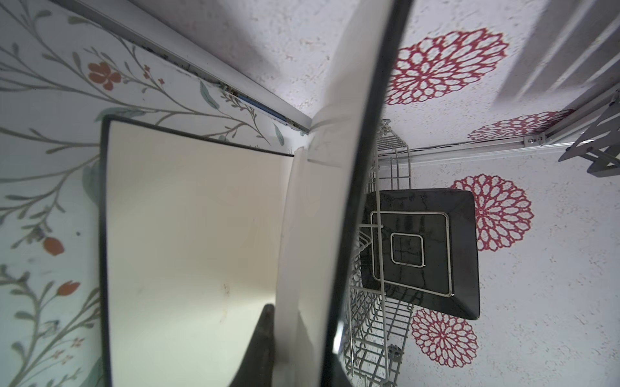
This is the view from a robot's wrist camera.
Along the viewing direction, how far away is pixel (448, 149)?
663 mm

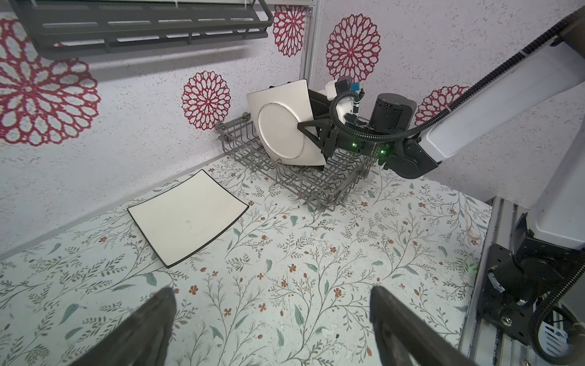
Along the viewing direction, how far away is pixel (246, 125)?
789 mm

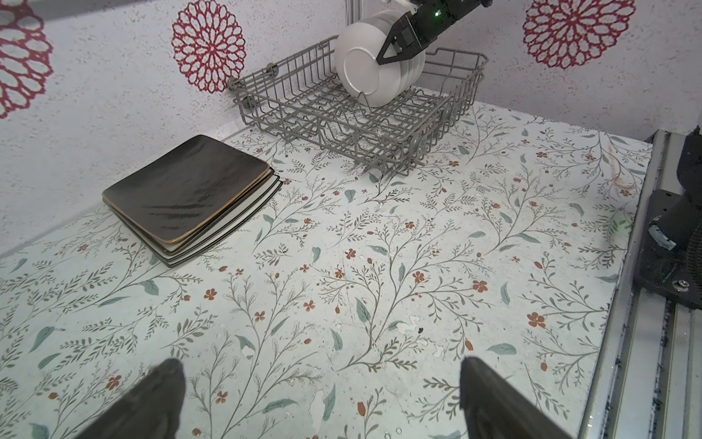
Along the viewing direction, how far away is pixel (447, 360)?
324 mm

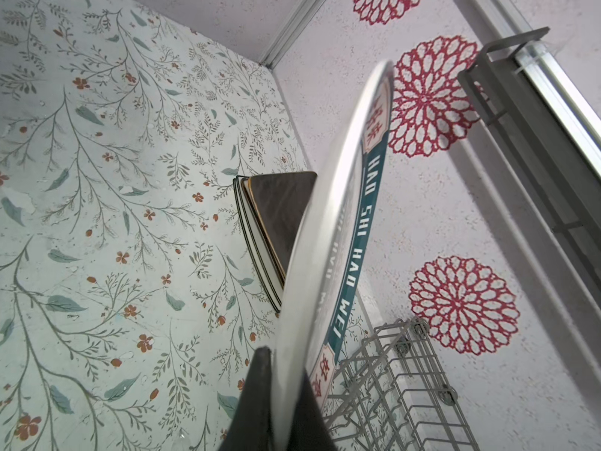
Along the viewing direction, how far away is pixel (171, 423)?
252 mm

